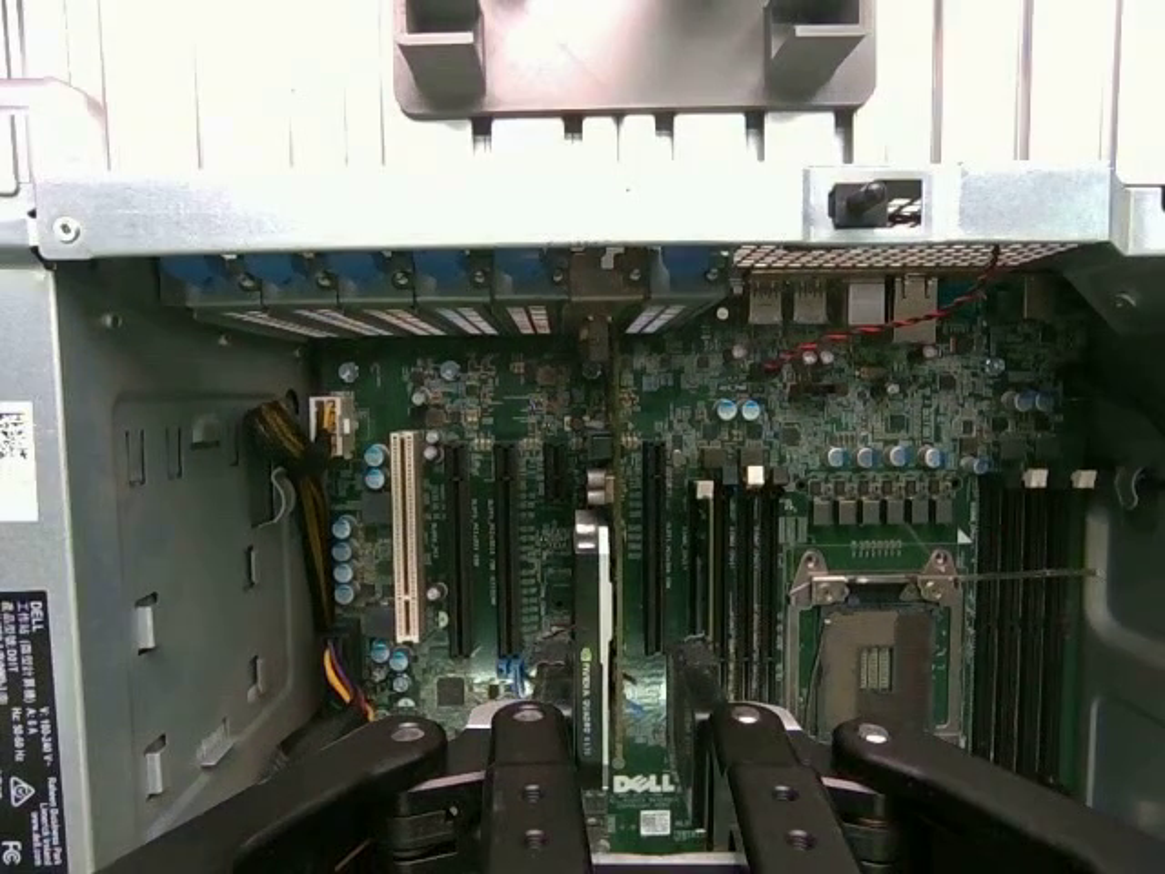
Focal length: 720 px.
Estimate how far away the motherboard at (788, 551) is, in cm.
30.6
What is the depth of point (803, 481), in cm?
30.3
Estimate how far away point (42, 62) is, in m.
0.31
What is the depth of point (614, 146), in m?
0.31
